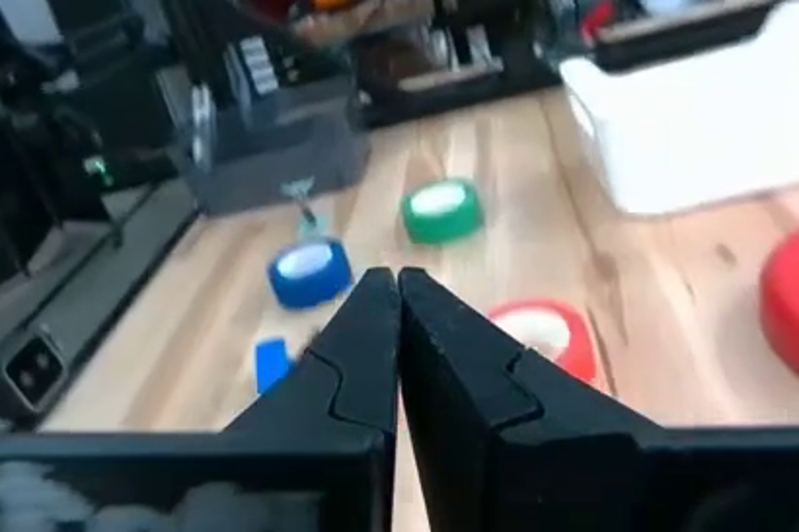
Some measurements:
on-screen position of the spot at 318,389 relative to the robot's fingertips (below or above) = below
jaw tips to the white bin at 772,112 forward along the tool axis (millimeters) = 285
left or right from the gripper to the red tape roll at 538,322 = right
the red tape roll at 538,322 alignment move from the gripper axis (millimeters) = 93 right / 131 down
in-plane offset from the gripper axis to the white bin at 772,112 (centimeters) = 25.0 right / 3.3 down
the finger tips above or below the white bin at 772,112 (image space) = below
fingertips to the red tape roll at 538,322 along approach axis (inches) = 8.0
